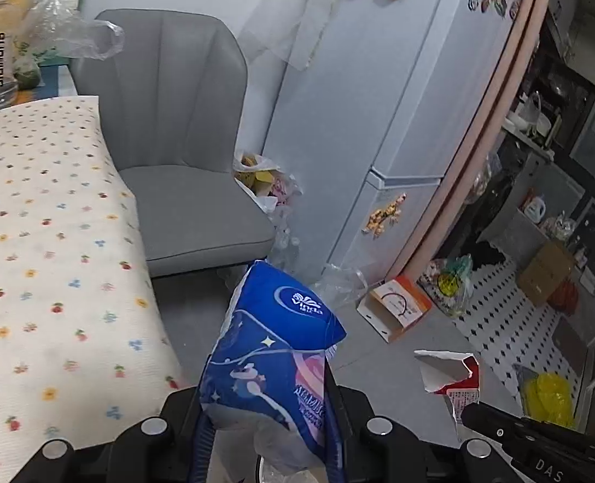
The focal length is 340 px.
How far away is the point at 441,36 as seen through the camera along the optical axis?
2.247 ft

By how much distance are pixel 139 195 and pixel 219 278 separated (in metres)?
0.532

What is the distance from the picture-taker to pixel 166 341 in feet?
0.586

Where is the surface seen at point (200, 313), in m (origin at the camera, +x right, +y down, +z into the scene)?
(-0.323, 0.239, 1.078)

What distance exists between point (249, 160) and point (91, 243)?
1.053 meters

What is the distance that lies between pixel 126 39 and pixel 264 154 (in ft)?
2.326

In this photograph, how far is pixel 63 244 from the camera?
0.626 ft

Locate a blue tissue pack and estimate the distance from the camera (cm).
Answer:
(273, 366), 8.4 cm

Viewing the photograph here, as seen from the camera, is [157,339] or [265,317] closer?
[265,317]

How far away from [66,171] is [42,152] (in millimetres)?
62

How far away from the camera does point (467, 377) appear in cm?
20.0

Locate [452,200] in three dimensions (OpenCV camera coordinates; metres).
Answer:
(0.613, -0.174, 1.227)

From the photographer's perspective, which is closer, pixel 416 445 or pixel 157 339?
pixel 416 445

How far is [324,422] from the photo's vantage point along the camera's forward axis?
8.2 cm

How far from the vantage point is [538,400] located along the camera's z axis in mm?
1224

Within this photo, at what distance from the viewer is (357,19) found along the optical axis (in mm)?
836

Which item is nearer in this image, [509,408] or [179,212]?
[179,212]

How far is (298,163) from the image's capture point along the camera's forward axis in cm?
117.0
